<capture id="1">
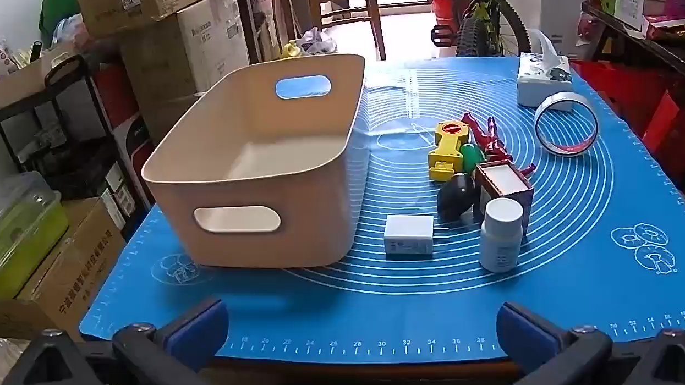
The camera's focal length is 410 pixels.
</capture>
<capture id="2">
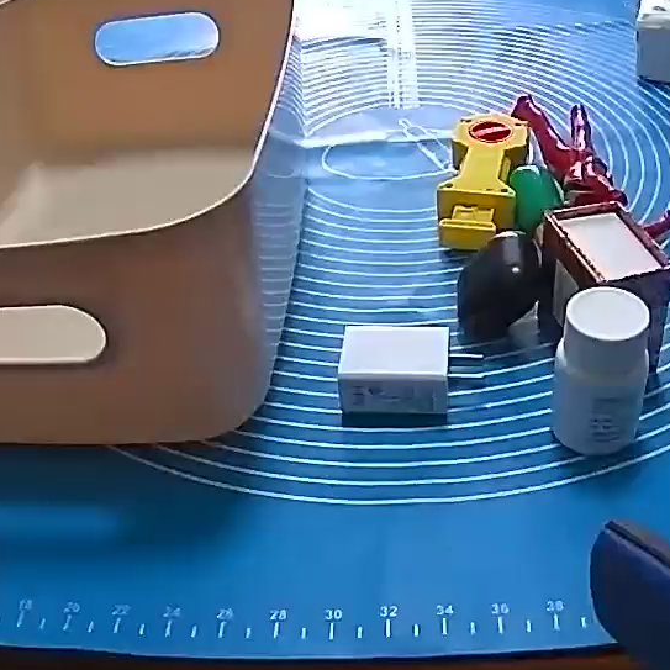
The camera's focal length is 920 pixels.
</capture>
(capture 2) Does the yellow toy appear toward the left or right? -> right
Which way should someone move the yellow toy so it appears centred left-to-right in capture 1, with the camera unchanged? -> left
